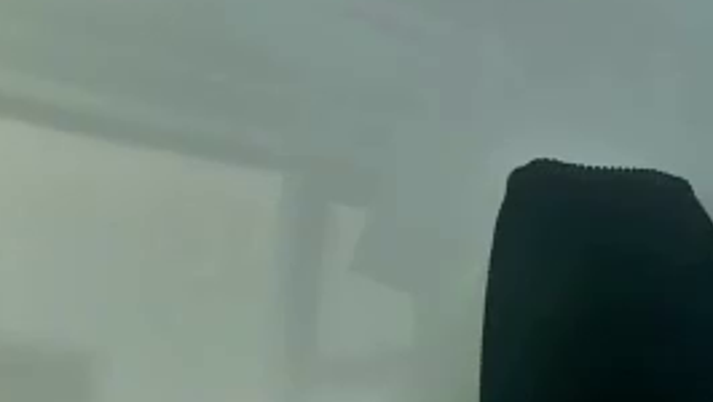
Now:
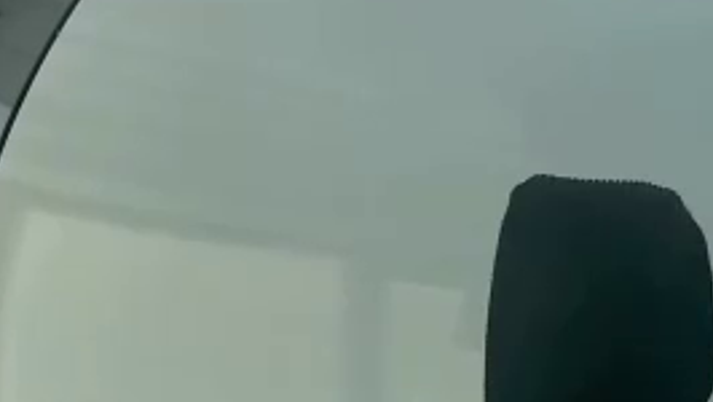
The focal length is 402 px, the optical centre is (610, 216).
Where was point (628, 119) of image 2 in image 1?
out of view
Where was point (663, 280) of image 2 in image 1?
on the gripper
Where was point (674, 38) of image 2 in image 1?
out of view
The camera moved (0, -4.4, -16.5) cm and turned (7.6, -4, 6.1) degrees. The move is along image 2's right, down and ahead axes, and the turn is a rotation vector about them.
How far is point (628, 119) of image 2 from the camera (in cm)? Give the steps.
Match in image 1: out of view, so can't triangulate
Estimated depth ≈ 35.9 cm
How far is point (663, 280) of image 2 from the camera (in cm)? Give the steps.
Match in image 1: it moves with the camera, so can't triangulate
Estimated depth ≈ 10.8 cm
